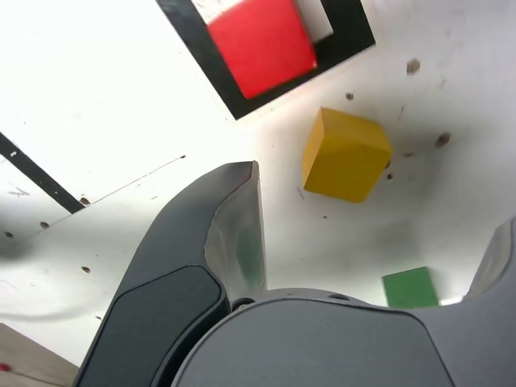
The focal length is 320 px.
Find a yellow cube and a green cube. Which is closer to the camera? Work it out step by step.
Yellow cube: at (346, 154), depth ≈ 17.7 cm
Green cube: at (411, 287), depth ≈ 27.5 cm
Compare the depths: 17.7 < 27.5
Closer to the camera: yellow cube
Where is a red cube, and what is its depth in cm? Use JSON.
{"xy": [263, 43], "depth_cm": 14.8}
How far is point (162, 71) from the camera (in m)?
0.202
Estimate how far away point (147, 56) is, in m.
0.197
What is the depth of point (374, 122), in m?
0.205
